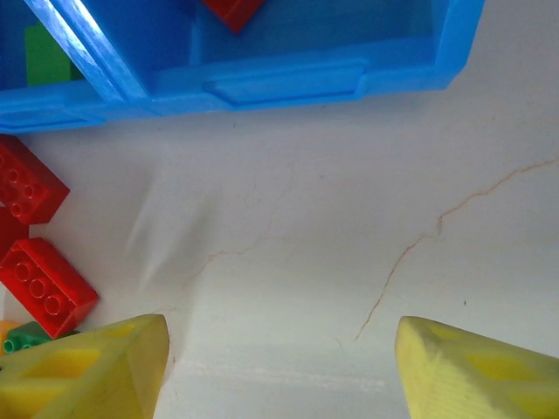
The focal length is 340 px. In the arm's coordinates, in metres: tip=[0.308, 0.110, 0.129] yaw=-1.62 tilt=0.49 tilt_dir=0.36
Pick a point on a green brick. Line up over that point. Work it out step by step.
Green brick: pixel (49, 65)
Going straight down, the gripper lands at: (321, 262)
Offset right in the picture ≈ -0.158 m
Offset up in the picture ≈ 0.116 m
Picture right, in the arm's axes = (cos(yaw), sin(yaw)) = (cos(-1.62), sin(-1.62)) = (-0.049, -0.999)
Picture up, in the arm's axes = (-sin(yaw), cos(yaw)) = (0.999, -0.049)
Move = offset right × picture right + offset up × picture up = -0.158 × (-0.049, -0.999) + 0.116 × (0.999, -0.049) = (0.124, 0.152) m
New position = tip + move = (0.308, 0.110) + (0.124, 0.152) = (0.432, 0.262) m
Length of the move = √(0.124² + 0.152²) = 0.196 m
Already lined up (within 0.02 m)? 0.196 ≥ 0.02, so no
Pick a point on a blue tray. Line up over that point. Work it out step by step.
Blue tray: pixel (152, 57)
Going straight down, the gripper lands at: (321, 262)
Offset right in the picture ≈ -0.078 m
Offset up in the picture ≈ 0.106 m
Picture right, in the arm's axes = (cos(yaw), sin(yaw)) = (cos(-1.62), sin(-1.62)) = (-0.049, -0.999)
Picture up, in the arm's axes = (-sin(yaw), cos(yaw)) = (0.999, -0.049)
Move = offset right × picture right + offset up × picture up = -0.078 × (-0.049, -0.999) + 0.106 × (0.999, -0.049) = (0.110, 0.073) m
New position = tip + move = (0.308, 0.110) + (0.110, 0.073) = (0.418, 0.183) m
Length of the move = √(0.110² + 0.073²) = 0.132 m
Already lined up (within 0.02 m)? 0.132 ≥ 0.02, so no
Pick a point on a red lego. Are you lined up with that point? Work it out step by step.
Red lego: pixel (36, 272)
Going straight down, the gripper lands at: (321, 262)
Offset right in the picture ≈ -0.187 m
Offset up in the picture ≈ -0.012 m
Picture right, in the arm's axes = (cos(yaw), sin(yaw)) = (cos(-1.62), sin(-1.62)) = (-0.049, -0.999)
Picture up, in the arm's axes = (-sin(yaw), cos(yaw)) = (0.999, -0.049)
Move = offset right × picture right + offset up × picture up = -0.187 × (-0.049, -0.999) + (-0.012) × (0.999, -0.049) = (-0.003, 0.187) m
New position = tip + move = (0.308, 0.110) + (-0.003, 0.187) = (0.305, 0.297) m
Length of the move = √((-0.003)² + 0.187²) = 0.187 m
Lined up (within 0.02 m)? 0.187 ≥ 0.02, so no
